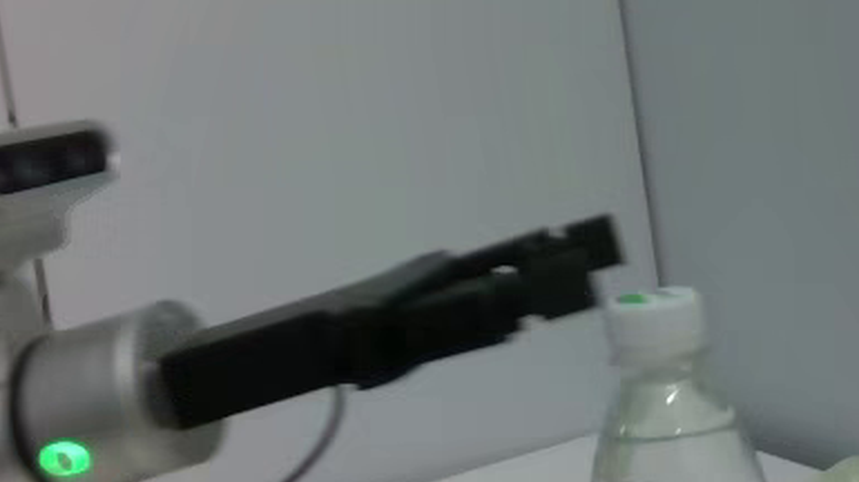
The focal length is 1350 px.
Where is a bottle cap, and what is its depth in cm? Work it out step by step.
Location: (654, 324)
Edges: (607, 333), (702, 318)
Size in the image = √((702 − 607)² + (333 − 318)²) = 96 px
Physical size ≈ 3.0 cm
Depth = focal length × physical size ÷ size in the image = 1350 × 3.0 ÷ 96 = 42.2 cm
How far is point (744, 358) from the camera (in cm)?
88.3
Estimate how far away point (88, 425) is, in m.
0.459
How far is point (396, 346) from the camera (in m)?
0.468
